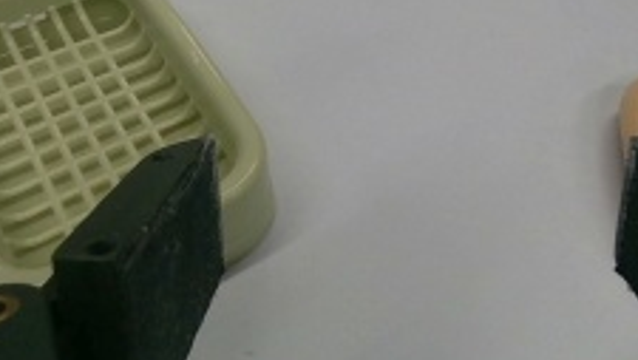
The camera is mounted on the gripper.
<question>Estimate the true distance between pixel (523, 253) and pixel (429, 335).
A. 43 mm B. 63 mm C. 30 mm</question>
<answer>A.</answer>
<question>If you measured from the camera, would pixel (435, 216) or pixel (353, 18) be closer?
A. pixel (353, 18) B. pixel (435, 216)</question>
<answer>B.</answer>
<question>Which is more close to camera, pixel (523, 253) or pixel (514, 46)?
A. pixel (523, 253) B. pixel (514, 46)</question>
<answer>A.</answer>
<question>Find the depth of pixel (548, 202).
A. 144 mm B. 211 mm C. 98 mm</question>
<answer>B.</answer>
